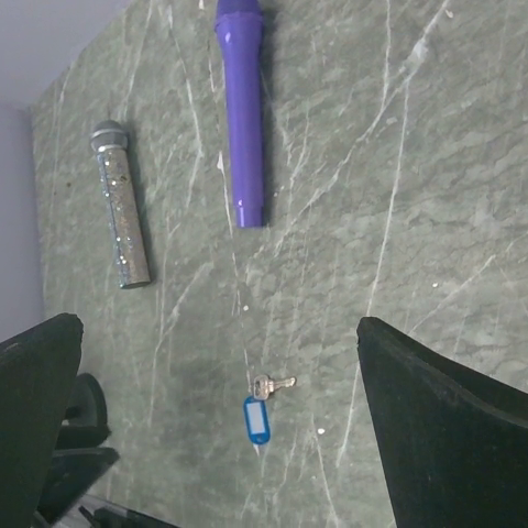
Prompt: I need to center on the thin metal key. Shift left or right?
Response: right

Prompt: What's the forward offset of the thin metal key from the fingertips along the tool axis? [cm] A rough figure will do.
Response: 13

